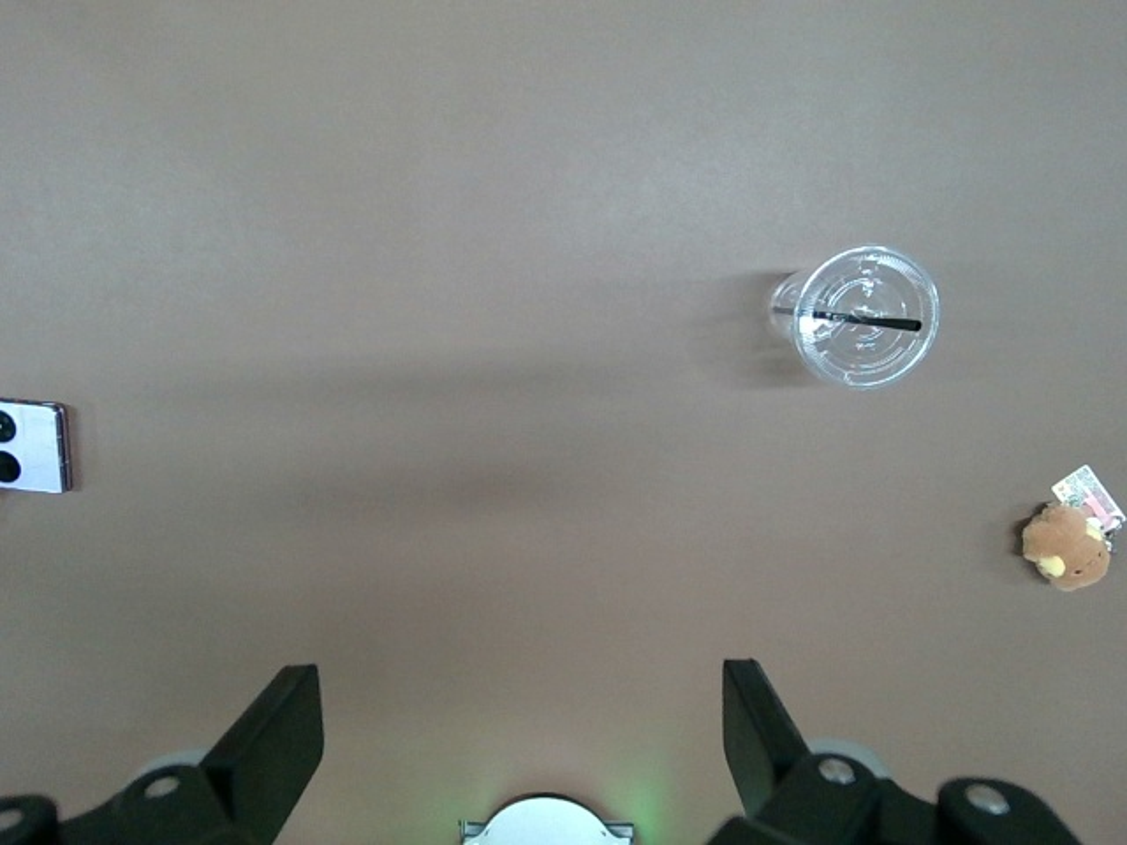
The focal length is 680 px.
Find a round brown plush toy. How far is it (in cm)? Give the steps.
Pixel: (1066, 546)
Opposite edges: (1042, 573), (1091, 525)
Apparent size = √((1091 - 1042)² + (573 - 525)²) = 69 px
Physical size ≈ 5.9 cm
Distance from the camera = focal length × physical size / apparent size = 680 × 5.9 / 69 = 58.1 cm
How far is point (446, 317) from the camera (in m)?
0.611
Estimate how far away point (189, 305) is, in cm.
61.7
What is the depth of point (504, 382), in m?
0.622
